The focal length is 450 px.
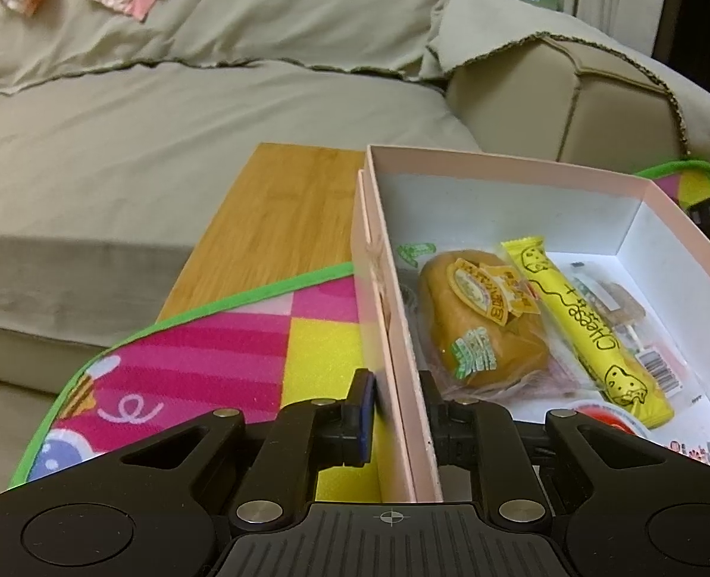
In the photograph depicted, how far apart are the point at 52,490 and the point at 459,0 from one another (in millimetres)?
866

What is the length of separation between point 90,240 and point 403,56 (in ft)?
2.317

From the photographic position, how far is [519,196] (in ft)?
0.799

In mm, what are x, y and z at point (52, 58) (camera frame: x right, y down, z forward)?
(-743, -537, 781)

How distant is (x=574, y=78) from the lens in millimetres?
336

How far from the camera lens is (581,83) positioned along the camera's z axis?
333 millimetres

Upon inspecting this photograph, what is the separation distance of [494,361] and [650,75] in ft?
1.202

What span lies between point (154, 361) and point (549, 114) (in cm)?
40.6

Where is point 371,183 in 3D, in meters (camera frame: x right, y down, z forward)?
(0.007, -0.045, 0.189)

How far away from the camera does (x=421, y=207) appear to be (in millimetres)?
244

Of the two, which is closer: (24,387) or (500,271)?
(500,271)

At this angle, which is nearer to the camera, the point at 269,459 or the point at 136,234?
the point at 269,459

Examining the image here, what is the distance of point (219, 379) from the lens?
182mm

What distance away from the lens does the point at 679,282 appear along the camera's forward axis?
21.4 centimetres

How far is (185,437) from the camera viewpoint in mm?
81

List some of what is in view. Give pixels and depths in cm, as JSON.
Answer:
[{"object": "wrapped bun", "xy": [477, 321], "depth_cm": 17.9}, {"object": "cartoon play mat", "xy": [246, 334], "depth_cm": 20.6}, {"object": "pink box", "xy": [681, 221], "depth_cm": 21.2}, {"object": "yellow cheese stick packet", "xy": [585, 334], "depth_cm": 20.4}]

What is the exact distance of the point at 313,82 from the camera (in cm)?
72.7

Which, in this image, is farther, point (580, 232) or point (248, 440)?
point (580, 232)
